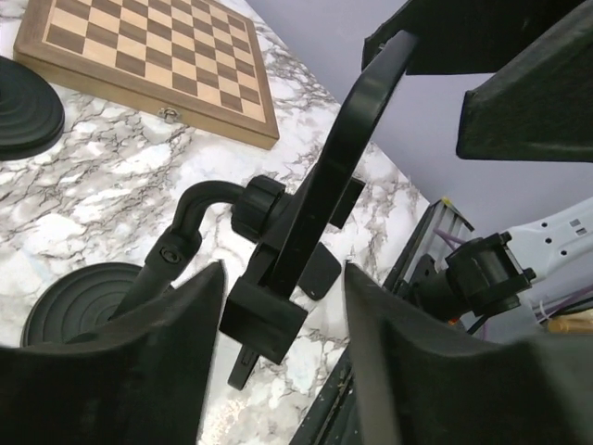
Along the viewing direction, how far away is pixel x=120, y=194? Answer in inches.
Roughly 13.3 in.
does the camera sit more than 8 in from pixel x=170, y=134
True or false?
True.
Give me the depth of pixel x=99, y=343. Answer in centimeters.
Roughly 7.2 cm.
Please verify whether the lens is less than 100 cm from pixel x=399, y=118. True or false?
True.
